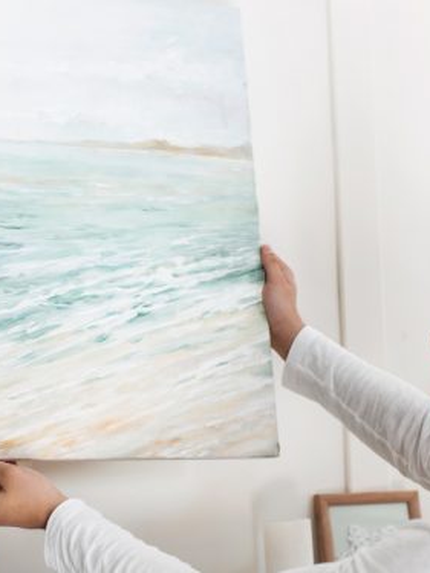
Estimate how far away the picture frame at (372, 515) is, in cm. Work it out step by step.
Edges: (311, 521), (420, 516)
Real size ~ 21.9 cm
Size in pixels = sqrt((420 - 311)**2 + (521 - 516)**2) = 109 px
Focal length ~ 1090 px
Depth = focal length * real size / size in pixels = 1090 * 21.9 / 109 = 219.0 cm
